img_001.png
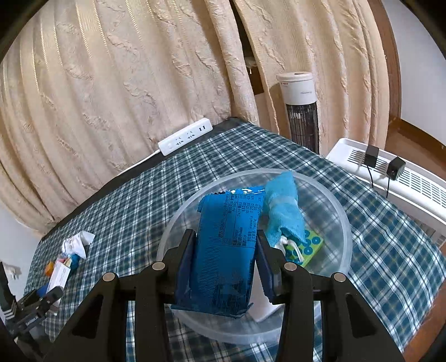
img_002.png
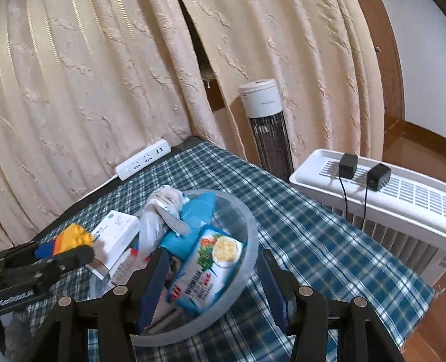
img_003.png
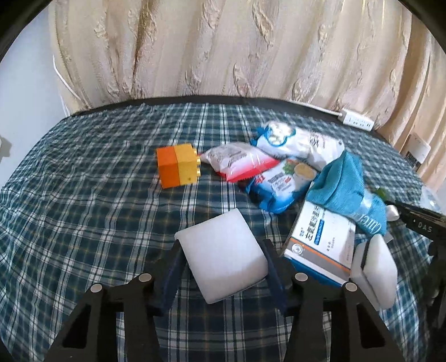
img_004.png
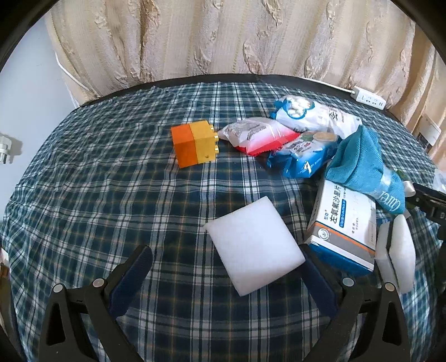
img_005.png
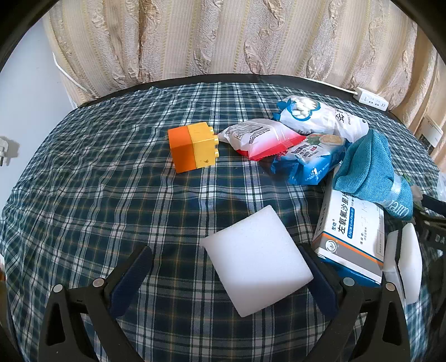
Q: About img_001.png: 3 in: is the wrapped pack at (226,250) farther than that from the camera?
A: Yep
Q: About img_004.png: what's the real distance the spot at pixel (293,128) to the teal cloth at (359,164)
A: 3.6 in
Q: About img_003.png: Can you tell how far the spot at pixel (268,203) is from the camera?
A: 6.3 in
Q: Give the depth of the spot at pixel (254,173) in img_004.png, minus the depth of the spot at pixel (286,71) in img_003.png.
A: -8.6 in
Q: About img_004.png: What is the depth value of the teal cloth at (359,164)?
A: 4.3 in
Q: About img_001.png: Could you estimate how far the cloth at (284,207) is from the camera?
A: 6.9 in
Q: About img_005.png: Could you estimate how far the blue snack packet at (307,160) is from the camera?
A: 4.9 in
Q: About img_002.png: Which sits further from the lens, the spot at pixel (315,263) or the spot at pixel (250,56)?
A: The spot at pixel (250,56)
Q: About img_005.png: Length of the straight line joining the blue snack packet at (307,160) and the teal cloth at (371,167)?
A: 2.2 in
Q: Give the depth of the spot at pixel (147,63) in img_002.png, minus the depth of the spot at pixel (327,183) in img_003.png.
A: 14.1 in
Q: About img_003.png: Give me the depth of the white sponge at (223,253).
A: 3.7 in
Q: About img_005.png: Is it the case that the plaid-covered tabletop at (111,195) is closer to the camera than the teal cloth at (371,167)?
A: Nope
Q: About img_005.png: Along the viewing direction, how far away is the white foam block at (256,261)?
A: 3.3 in
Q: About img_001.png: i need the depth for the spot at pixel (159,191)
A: 14.7 in
